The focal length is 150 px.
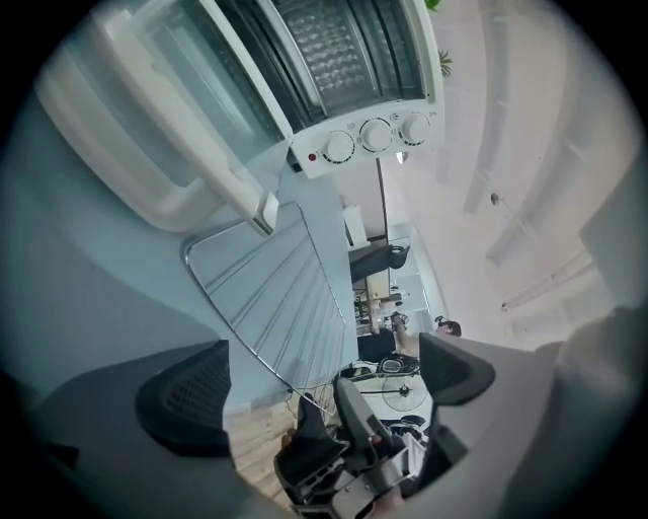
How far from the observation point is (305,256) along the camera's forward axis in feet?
0.810

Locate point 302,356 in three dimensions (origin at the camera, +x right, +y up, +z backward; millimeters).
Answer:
(-30, -117, -175)

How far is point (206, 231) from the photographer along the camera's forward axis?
0.295 feet

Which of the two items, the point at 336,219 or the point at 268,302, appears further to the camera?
the point at 336,219

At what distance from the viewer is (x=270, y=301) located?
0.146 meters

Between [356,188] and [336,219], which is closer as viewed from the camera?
[336,219]

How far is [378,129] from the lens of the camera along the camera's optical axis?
0.570ft

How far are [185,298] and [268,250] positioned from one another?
97mm

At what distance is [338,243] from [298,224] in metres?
0.293

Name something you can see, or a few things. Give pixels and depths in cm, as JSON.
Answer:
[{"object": "rack", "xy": [272, 295], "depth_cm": 15.2}]

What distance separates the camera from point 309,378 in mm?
176

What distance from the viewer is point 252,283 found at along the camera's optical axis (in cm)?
12.7

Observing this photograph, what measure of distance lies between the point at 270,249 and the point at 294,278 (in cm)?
5.3

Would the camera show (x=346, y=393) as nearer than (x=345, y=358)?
Yes

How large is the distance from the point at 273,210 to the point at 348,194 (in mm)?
865

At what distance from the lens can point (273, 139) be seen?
201 mm

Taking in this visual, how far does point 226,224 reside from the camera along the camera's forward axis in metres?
0.108

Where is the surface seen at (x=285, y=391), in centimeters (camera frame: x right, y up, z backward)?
(-4.2, -13.3, -12.9)
